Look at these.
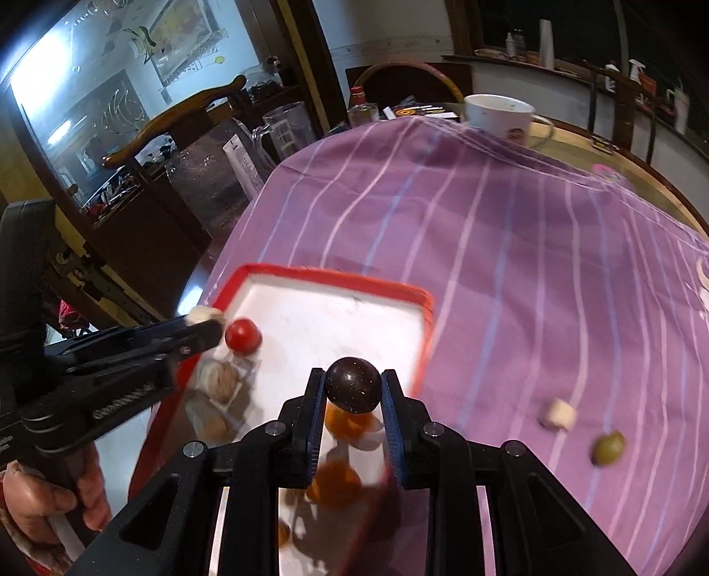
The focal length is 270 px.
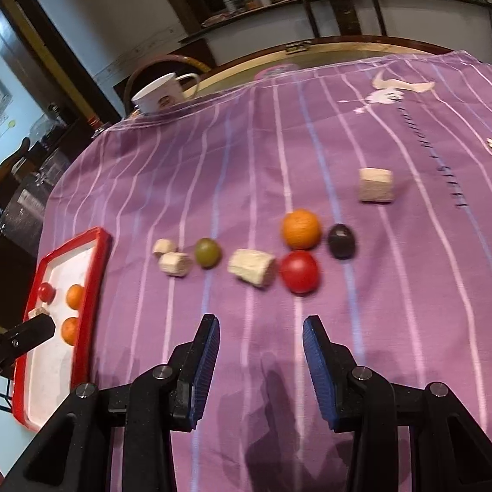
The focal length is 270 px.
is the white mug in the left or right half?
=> left
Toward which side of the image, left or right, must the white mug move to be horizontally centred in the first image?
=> left
